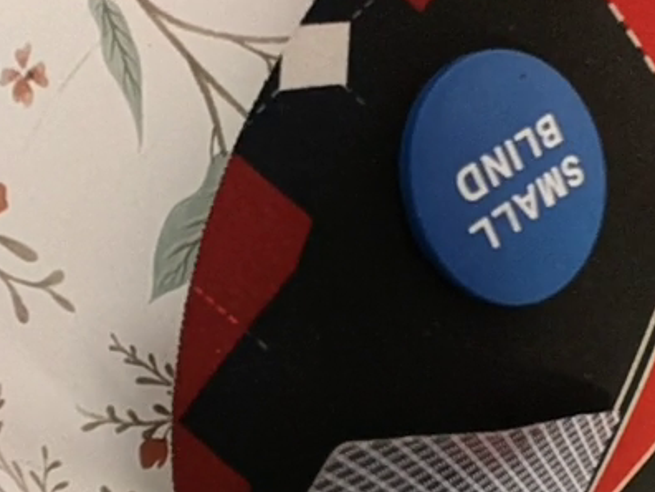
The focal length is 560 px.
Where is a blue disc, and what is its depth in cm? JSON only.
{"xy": [502, 161], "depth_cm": 10.5}
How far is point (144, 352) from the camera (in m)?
0.10
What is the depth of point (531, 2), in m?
0.11
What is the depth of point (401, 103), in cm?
10.5
